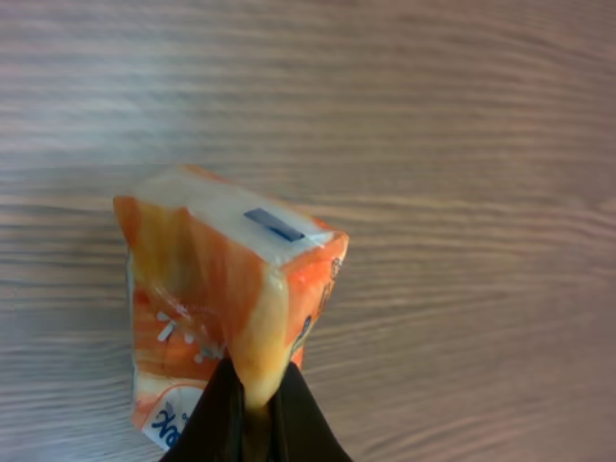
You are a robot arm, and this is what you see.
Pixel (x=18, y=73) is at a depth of 6.8 inches.
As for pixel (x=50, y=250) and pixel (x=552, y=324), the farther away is pixel (x=552, y=324).
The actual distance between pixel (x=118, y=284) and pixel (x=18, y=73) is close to 4.2 inches.
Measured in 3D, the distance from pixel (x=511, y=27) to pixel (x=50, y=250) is 13.1 inches.
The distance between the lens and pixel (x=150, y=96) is 7.9 inches.
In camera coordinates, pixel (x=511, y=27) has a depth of 12.3 inches.
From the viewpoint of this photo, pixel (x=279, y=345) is 3.0 inches away.
